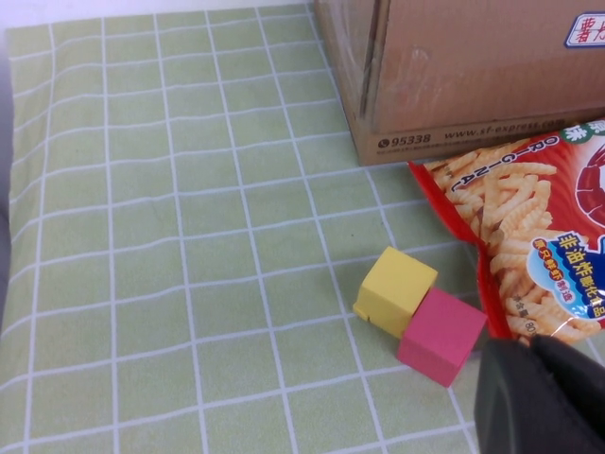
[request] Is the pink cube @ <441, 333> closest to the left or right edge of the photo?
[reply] right
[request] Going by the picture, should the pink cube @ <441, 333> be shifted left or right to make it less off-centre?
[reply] left
